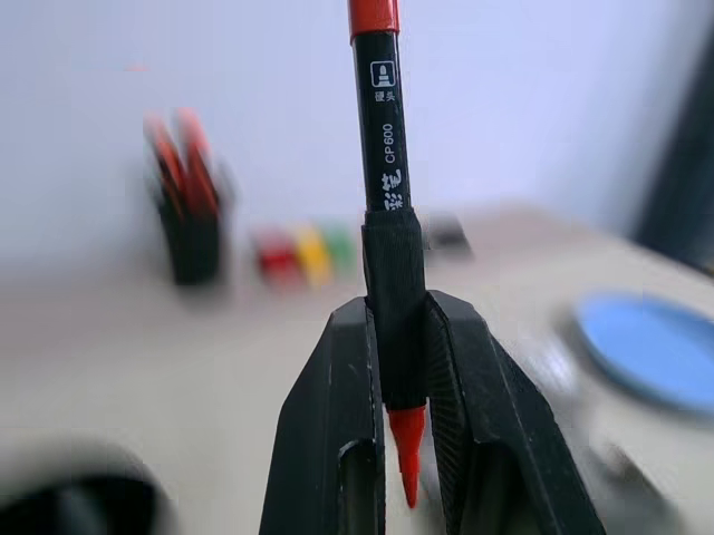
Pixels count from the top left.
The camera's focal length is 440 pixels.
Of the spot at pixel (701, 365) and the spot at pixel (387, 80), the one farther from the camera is the spot at pixel (701, 365).
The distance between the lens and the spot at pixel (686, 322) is 51.8 centimeters.
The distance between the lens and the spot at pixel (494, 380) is 6.7 centimeters.
